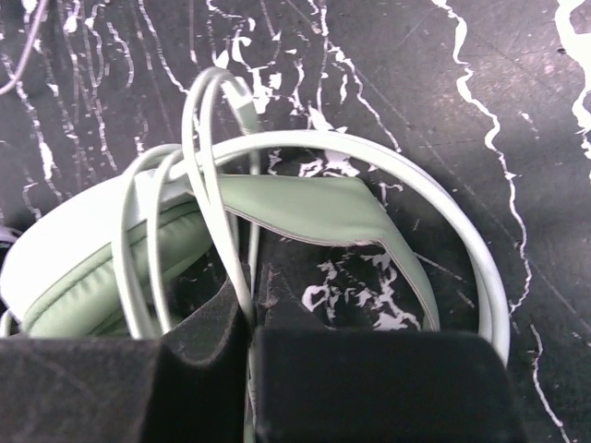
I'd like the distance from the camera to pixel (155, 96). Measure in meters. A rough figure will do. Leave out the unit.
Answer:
0.23
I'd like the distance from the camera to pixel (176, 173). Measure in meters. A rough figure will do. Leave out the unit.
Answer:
0.16
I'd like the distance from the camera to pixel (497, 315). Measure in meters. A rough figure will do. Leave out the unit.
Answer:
0.16
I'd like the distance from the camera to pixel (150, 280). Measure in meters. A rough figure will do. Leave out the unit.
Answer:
0.16
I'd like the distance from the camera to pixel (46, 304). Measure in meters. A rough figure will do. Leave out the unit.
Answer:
0.15
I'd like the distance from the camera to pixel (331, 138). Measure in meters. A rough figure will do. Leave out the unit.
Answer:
0.17
